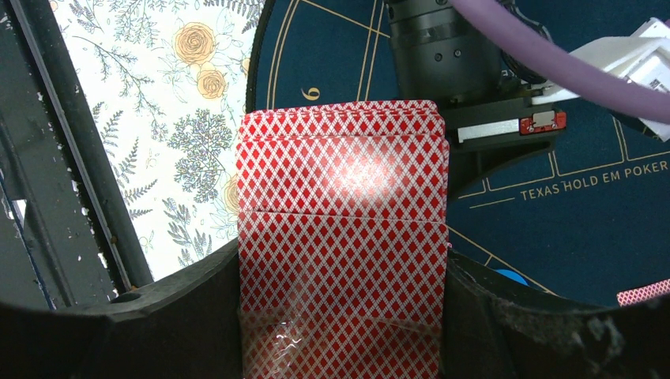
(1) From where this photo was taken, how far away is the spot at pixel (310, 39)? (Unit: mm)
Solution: About 307 mm
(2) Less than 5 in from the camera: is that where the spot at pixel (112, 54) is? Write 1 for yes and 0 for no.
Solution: 0
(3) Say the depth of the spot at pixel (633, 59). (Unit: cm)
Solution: About 15.2 cm
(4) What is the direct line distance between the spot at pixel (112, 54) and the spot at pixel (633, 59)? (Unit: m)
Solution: About 0.386 m
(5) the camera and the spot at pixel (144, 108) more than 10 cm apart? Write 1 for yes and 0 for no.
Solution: 1
